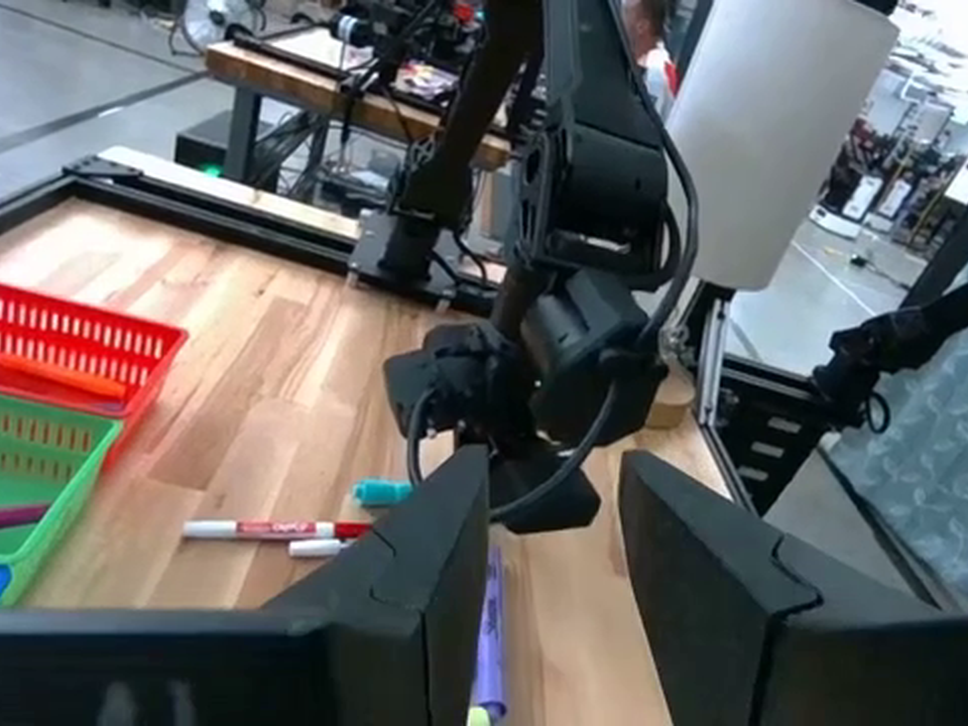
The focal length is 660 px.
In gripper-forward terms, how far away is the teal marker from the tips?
About 315 mm along the axis.
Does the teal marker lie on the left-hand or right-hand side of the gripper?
The teal marker? left.
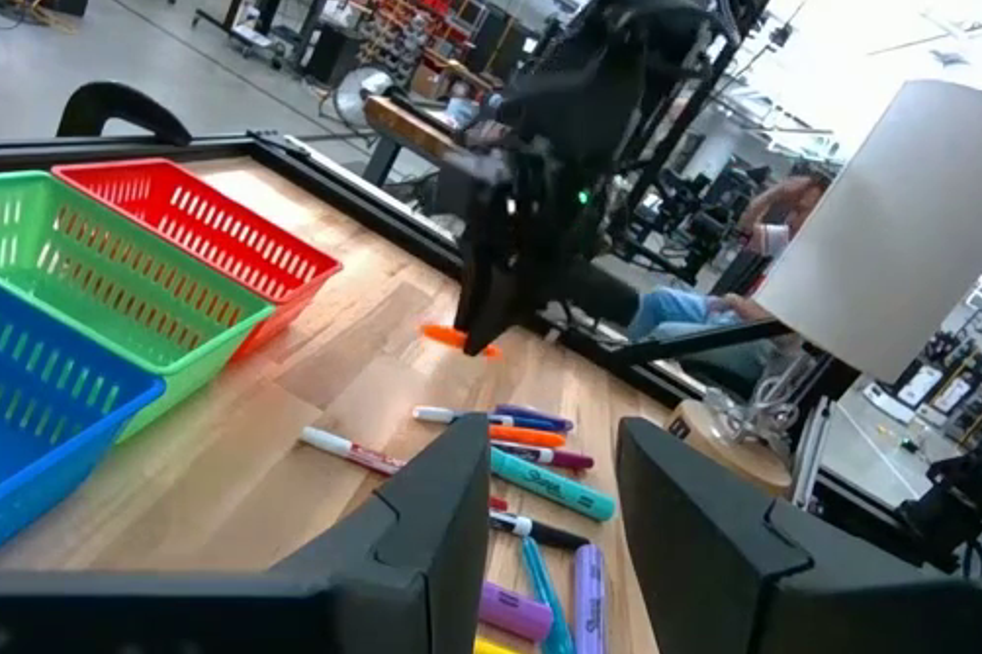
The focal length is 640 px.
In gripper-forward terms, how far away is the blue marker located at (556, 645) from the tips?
About 157 mm along the axis.
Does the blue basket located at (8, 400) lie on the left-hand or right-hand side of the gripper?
The blue basket located at (8, 400)? left.
